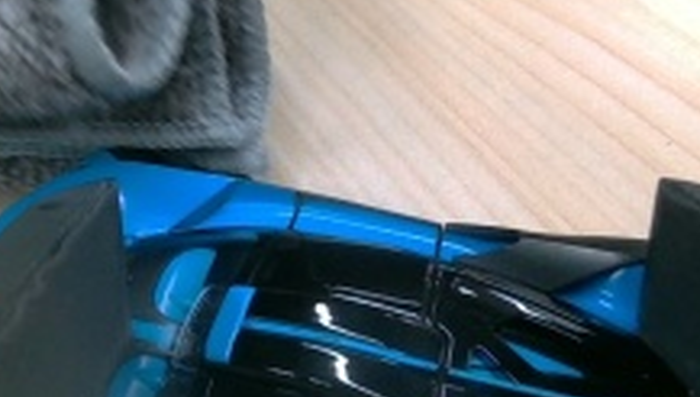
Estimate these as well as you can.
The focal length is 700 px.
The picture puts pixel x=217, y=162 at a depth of 13.4 centimeters.
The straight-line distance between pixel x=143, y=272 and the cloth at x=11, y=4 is 4.9 centimeters.
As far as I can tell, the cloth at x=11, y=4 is 10.9 centimeters from the camera.
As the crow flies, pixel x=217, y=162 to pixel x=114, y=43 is 3.0 centimeters.
